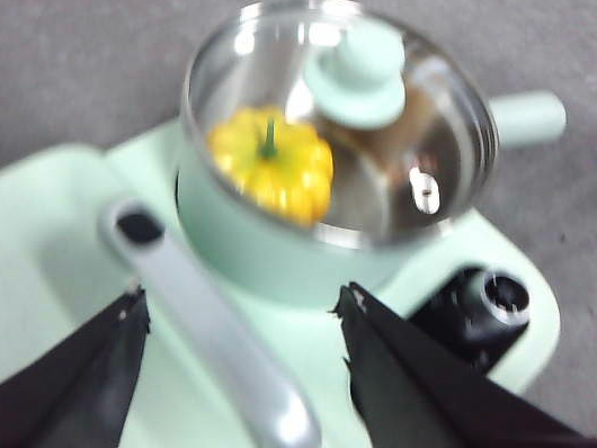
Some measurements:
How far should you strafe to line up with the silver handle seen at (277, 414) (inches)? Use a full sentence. To be in line with the silver handle seen at (277, 414), the fingertips should slide 0.4 inches right.
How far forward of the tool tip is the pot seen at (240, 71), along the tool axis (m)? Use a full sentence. For the fingertips to be even with the pot seen at (240, 71), the arm must advance 0.196 meters.
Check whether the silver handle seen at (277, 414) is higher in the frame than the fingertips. No.
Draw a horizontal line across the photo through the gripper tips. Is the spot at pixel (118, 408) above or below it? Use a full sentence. The spot at pixel (118, 408) appears below the gripper tips in the photo.
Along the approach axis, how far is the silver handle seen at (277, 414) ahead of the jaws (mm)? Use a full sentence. The approach-axis offset between the TCP and the silver handle seen at (277, 414) is 47 millimeters.
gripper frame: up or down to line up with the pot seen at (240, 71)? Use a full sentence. To aim directly at the pot seen at (240, 71), the end effector must shift, in its own frame, up.
